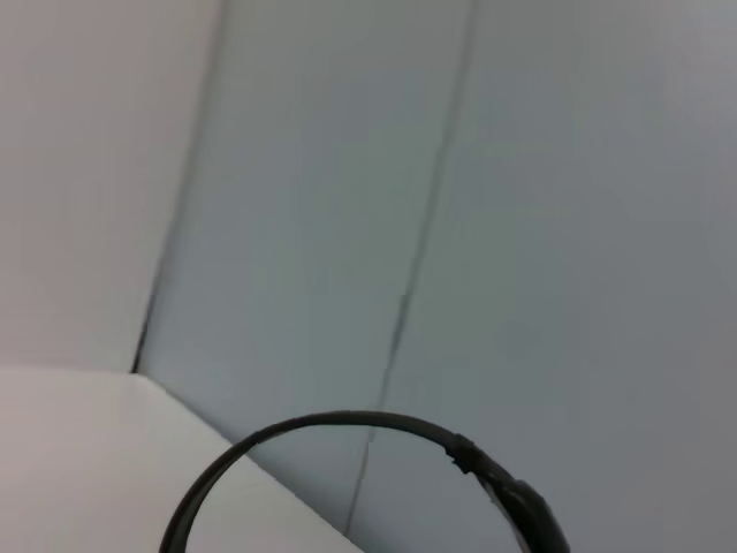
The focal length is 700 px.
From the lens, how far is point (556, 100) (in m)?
0.49

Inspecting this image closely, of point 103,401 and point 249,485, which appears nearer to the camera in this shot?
point 249,485

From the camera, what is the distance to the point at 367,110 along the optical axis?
24.83 inches

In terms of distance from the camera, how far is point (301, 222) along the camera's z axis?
67.7 centimetres

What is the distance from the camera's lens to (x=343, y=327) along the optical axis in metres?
0.62

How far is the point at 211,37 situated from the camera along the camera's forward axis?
80.8cm

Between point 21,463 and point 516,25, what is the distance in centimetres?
49.8

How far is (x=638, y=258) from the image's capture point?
43.1 cm

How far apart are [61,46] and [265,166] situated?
0.23 meters

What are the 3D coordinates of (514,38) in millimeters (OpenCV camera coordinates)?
(104, -180, 528)

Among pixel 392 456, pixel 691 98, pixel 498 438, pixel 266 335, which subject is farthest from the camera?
pixel 266 335

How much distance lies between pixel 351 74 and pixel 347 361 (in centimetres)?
26.5

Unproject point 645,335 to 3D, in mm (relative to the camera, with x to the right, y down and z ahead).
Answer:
(161, 35, 420)

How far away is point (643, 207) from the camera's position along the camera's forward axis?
433mm

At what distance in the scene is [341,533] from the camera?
59.0 cm

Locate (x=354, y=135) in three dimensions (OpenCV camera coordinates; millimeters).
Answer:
(-20, -131, 639)

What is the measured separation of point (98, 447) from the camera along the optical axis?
602 millimetres

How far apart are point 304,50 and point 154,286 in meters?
0.34

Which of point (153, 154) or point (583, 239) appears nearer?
point (583, 239)

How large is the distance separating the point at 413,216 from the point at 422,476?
0.21 metres

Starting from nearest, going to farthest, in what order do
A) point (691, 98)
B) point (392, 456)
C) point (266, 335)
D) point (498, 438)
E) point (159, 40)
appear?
point (691, 98), point (498, 438), point (392, 456), point (266, 335), point (159, 40)

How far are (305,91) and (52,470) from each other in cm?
40.7

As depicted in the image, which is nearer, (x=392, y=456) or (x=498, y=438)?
(x=498, y=438)
